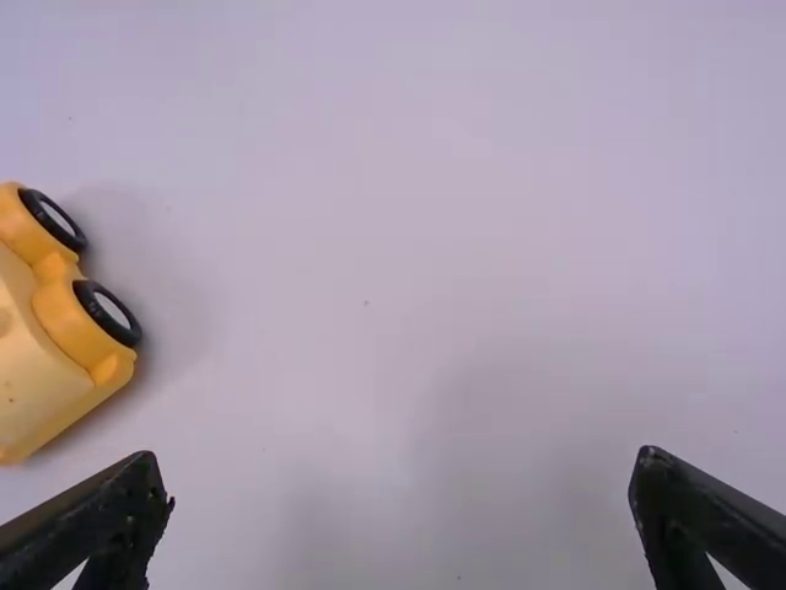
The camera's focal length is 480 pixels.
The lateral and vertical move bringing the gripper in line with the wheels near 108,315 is 9.3 cm to the left and 0.1 cm up.
